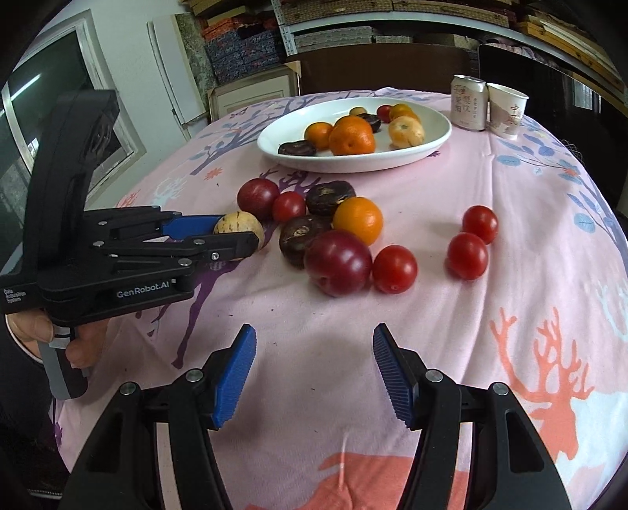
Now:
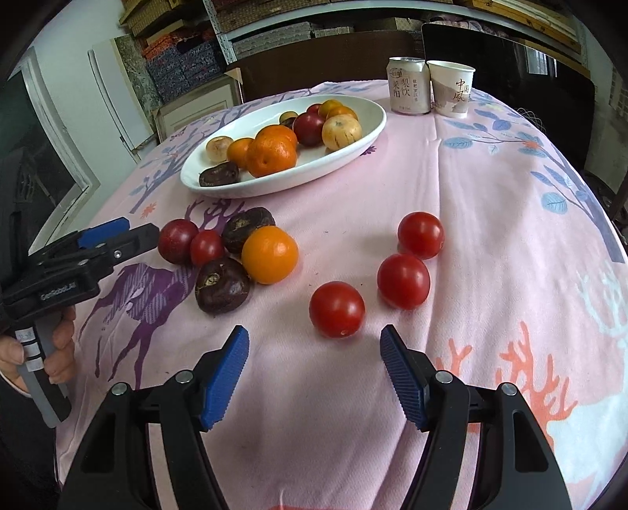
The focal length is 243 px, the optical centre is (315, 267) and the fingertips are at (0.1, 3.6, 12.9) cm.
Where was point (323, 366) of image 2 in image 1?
[397, 316]
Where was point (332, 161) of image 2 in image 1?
[405, 154]
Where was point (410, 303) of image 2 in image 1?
[473, 274]
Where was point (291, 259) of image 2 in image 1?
[378, 225]
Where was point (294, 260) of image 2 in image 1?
[380, 227]
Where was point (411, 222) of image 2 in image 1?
[474, 212]
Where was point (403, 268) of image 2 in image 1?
[470, 244]
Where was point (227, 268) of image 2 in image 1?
[316, 223]
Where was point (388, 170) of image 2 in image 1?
[450, 172]
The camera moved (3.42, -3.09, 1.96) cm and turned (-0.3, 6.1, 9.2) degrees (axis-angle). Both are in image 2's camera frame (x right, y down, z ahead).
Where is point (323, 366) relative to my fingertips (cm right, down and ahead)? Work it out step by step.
Match in image 1: (397, 316)
Lens distortion: small
Without the rotation = (397, 316) rotated by (0.3, -6.1, -9.2) degrees = (375, 302)
Shift in y = 302 - 366 = -64 px
Pixels from centre = 302 - 267 = 35 px
Depth = (focal length * move down - pixels from centre * move ahead) / shift = (243 * (-3.09) - 35 * 1.96) / (-64) = (-750.87 - 68.6) / (-64) = -819.47 / (-64) = 12.8 cm
Right of the camera ≈ 0.4 cm
Down from the camera ≈ 5.5 cm
From the fingertips = (right, down, depth) - fingertips = (0.4, 5.5, 12.8) - (0.1, 3.6, 12.9) = (0.3, 1.9, -0.1) cm
Between the fingers? maybe
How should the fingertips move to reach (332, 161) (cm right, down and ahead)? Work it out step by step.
Match in image 1: (405, 154)
Lens distortion: too large to triangulate
Depth by eye ≈ 18.0 cm
Right of the camera ≈ 1.4 cm
Down from the camera ≈ -8.5 cm
From the fingertips = (right, down, depth) - fingertips = (1.4, -8.5, 18.0) - (0.1, 3.6, 12.9) = (1.3, -12.1, 5.1) cm
Between the fingers? no
